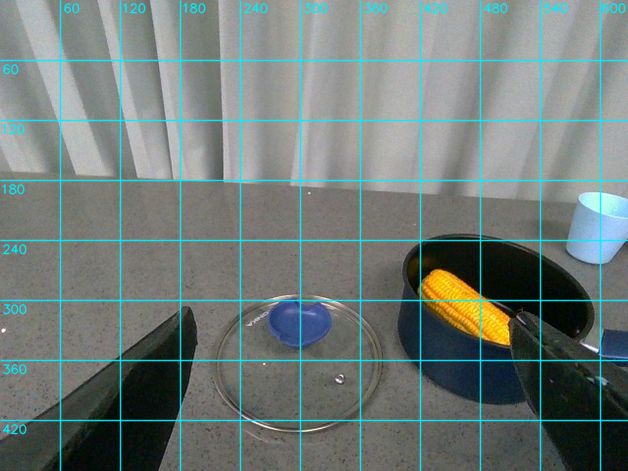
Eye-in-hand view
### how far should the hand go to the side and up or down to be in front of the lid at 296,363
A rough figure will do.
left 2 centimeters / down 23 centimeters

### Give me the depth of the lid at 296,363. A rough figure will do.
39 centimeters

